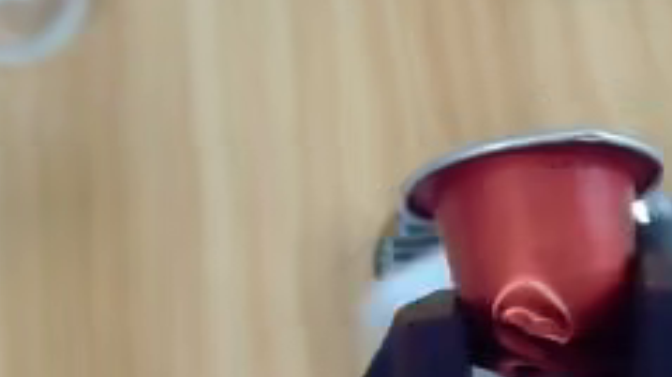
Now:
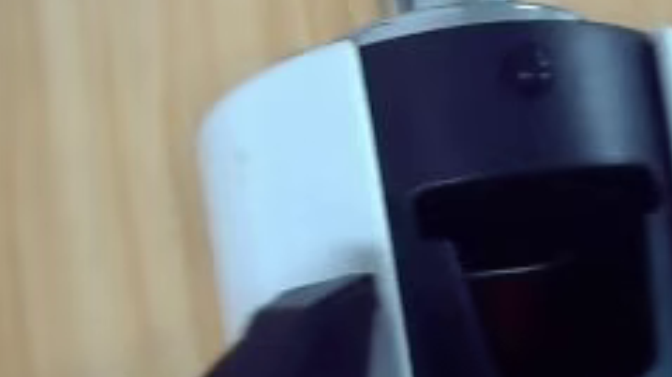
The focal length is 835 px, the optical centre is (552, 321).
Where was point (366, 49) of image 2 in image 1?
moved
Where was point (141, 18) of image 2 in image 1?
[281, 168]
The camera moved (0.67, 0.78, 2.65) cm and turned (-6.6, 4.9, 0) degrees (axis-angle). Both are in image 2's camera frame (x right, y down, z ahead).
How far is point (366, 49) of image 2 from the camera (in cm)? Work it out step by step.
Same point in image 1: it moved, so can't triangulate
Estimated depth ≈ 12.4 cm
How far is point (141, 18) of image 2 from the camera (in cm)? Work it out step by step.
Same point in image 1: (281, 168)
Lens distortion: small
Corrected for the turn = (281, 168) rotated by (6.6, -4.9, 0) degrees = (190, 59)
Shift in x = 190 - 141 = 49 px
Pixels from centre = 190 - 552 = -362 px
Depth = (focal length × move right - pixels from centre × move ahead) / shift = (835 × 0.67 - (-362) × 2.65) / 49 = (559.45 - (-959.3)) / 49 = 1518.75 / 49 = 31.0 cm
